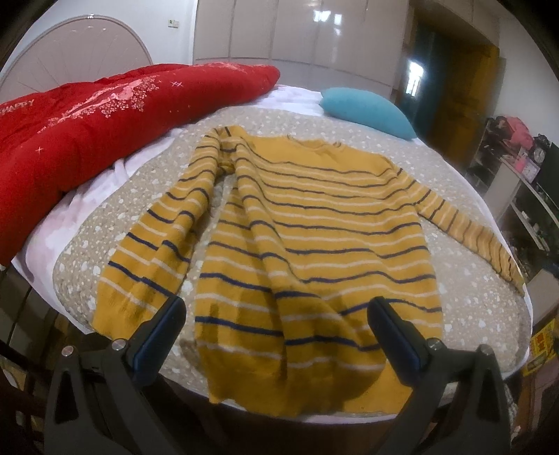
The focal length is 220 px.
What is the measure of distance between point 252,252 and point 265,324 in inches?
3.26

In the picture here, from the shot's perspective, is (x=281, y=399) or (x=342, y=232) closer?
(x=281, y=399)

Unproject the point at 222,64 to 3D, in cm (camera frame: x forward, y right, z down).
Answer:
(75.9, -25.5, -79.8)

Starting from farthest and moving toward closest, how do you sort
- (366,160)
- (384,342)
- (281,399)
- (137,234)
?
(366,160) > (137,234) > (281,399) > (384,342)

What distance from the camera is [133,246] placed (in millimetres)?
201

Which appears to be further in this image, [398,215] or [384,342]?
[398,215]

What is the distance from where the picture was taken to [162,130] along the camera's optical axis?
1.461ft

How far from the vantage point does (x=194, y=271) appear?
0.207 metres

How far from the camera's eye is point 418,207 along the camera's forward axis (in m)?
0.334

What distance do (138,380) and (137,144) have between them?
0.505 meters

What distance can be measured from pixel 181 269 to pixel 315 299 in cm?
13.1

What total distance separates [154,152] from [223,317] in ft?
1.366

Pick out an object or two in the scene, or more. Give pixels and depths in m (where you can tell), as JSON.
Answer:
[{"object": "blue pillow", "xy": [367, 110], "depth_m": 0.720}, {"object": "mustard sweater", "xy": [314, 224], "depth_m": 0.278}, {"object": "beige speckled bed cover", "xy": [471, 308]}, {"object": "red quilt", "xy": [87, 129]}]

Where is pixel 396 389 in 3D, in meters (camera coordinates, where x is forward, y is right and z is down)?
(0.134, 0.108, 0.141)

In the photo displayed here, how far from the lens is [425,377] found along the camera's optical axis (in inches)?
1.87

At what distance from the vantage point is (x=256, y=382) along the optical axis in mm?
149

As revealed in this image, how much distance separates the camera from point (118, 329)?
0.148 m

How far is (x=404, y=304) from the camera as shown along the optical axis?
168 millimetres
